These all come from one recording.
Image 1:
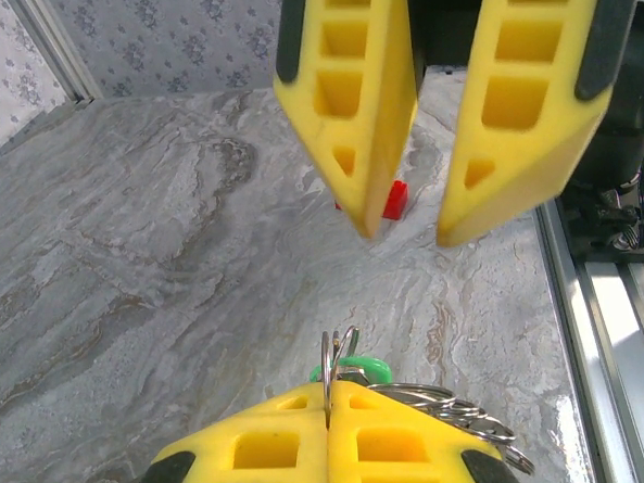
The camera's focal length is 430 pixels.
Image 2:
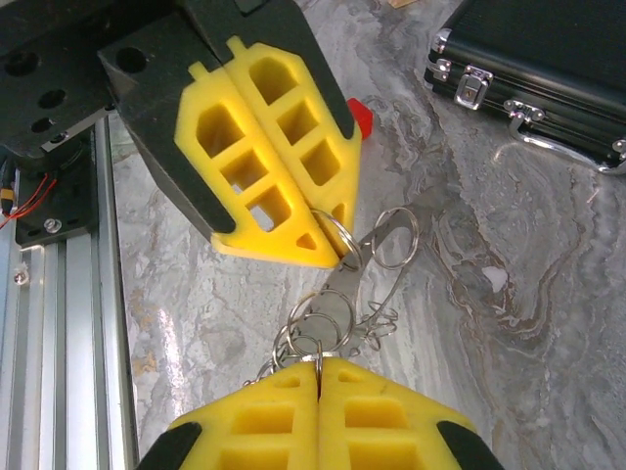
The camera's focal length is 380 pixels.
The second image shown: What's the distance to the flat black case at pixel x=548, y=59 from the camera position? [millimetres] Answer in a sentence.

The camera is 323 mm from the flat black case at pixel x=548, y=59.

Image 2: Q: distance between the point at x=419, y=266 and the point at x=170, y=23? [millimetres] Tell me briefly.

Around 265 mm.

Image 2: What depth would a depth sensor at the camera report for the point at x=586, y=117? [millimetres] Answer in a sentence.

That's 318 mm.

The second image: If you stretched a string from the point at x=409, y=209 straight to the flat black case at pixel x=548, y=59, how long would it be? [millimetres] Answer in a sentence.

It comes to 172 mm.

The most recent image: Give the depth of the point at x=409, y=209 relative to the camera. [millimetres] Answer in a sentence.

The point at x=409, y=209 sits about 339 mm away.

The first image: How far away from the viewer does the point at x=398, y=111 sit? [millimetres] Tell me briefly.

Maybe 112 mm.

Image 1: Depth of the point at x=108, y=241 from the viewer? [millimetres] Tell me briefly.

Depth: 444 mm.

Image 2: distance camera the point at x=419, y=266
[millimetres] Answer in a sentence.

The camera is 312 mm from the point at x=419, y=266.

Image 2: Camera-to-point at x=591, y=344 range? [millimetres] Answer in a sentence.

That's 276 mm.

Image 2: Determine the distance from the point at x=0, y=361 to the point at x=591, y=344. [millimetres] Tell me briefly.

Straight line: 448 mm.

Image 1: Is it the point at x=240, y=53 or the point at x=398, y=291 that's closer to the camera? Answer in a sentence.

The point at x=398, y=291 is nearer the lens.

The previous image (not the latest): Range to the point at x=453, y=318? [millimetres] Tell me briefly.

About 317 mm.

